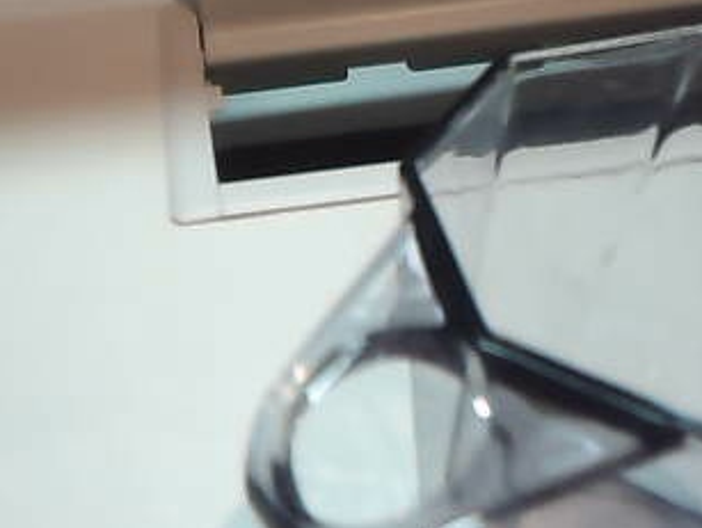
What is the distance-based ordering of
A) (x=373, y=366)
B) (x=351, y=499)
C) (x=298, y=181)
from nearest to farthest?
(x=351, y=499) → (x=373, y=366) → (x=298, y=181)

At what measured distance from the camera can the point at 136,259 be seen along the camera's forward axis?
273 millimetres

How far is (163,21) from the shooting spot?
0.360 m

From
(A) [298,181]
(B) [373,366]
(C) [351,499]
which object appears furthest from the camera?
(A) [298,181]

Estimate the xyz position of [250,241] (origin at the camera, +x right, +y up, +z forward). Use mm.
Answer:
(-27, 6, 277)

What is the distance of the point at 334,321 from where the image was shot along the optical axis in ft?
0.842

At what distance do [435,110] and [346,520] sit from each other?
0.476 feet

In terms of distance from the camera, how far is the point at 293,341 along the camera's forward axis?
0.826 feet

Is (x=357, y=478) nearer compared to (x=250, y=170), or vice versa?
(x=357, y=478)

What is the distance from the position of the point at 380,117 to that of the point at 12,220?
114 mm

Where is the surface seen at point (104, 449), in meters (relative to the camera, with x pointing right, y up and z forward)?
(-0.055, -0.041, 0.230)

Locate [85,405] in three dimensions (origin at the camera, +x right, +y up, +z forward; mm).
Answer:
(-61, -33, 238)

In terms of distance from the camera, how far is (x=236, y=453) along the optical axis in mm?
229

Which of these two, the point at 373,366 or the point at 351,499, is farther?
the point at 373,366

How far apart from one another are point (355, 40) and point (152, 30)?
0.072m

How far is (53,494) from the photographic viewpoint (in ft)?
0.728

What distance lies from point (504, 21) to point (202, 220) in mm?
140

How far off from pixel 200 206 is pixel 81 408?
0.073 m

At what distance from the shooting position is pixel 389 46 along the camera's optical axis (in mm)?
349

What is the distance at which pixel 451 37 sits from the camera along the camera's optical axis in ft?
1.158

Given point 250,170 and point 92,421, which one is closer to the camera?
point 92,421

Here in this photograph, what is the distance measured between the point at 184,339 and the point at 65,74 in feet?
0.428

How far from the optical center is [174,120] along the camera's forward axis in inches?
12.55
